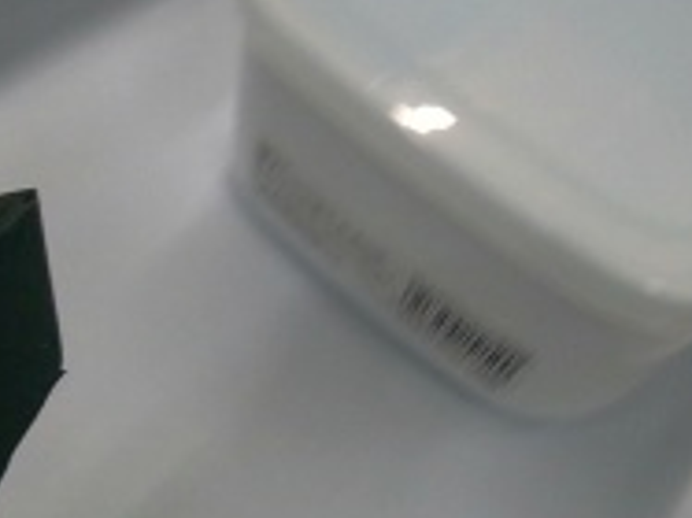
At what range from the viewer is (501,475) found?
0.170 meters

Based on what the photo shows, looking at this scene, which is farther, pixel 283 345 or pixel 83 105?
pixel 83 105

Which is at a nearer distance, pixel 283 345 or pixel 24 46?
pixel 283 345

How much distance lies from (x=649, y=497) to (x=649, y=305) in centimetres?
6.9

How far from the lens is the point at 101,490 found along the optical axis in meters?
0.151

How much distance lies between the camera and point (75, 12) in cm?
21.3

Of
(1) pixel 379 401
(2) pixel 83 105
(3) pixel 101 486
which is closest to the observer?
(3) pixel 101 486

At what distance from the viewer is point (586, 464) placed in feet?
0.576

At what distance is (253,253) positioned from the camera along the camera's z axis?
0.610 feet

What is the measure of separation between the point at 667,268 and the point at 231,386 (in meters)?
0.089

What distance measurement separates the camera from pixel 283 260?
187 mm

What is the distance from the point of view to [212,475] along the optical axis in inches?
6.17

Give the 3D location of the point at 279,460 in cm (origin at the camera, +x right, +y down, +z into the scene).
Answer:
(-1.3, 4.1, 16.1)

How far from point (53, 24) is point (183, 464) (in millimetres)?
124

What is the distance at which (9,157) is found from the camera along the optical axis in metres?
0.185

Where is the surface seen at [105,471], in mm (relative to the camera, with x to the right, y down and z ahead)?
(-46, 41, 153)

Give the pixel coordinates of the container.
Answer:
(575, 90)

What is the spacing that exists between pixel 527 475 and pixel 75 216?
0.376ft
